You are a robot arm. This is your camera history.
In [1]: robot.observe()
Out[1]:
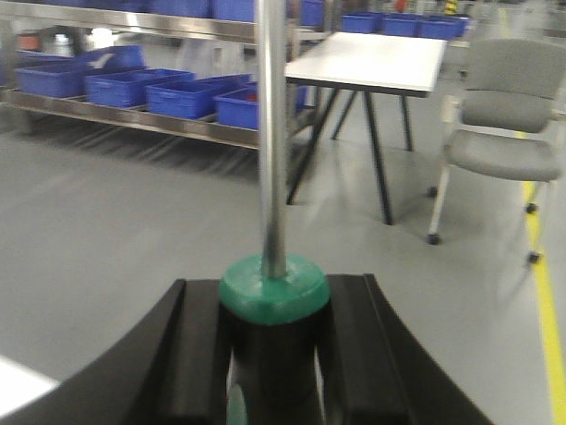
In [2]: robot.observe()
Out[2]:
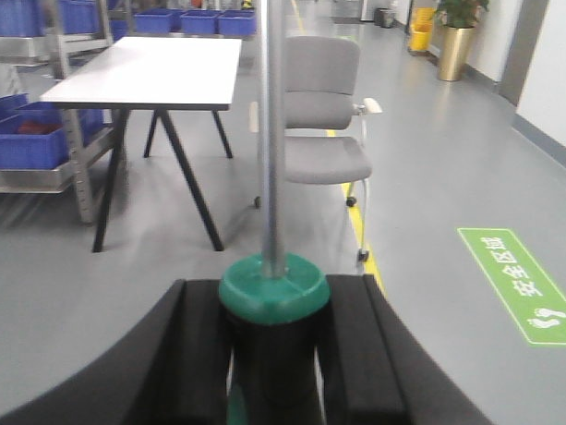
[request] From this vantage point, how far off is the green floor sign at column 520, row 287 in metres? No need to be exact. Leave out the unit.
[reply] 1.9
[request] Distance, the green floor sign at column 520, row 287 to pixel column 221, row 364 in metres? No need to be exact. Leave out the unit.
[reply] 2.1
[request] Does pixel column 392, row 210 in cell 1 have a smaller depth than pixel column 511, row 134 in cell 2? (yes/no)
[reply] yes
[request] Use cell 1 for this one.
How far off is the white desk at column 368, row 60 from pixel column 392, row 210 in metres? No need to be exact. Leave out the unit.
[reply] 0.8
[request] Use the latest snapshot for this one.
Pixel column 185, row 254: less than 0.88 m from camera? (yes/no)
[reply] no
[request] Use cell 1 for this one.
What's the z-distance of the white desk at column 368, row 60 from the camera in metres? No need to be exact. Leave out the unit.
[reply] 2.3
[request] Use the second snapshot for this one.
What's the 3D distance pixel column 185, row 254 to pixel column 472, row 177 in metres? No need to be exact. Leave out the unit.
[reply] 1.8
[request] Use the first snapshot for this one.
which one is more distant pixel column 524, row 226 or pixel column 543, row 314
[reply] pixel column 524, row 226
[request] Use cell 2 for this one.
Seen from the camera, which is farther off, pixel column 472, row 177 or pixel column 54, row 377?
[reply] pixel column 472, row 177
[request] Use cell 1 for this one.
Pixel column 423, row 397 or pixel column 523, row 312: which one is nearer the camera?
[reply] pixel column 423, row 397
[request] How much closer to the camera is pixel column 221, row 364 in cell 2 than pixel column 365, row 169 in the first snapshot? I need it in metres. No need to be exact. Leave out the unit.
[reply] 2.7
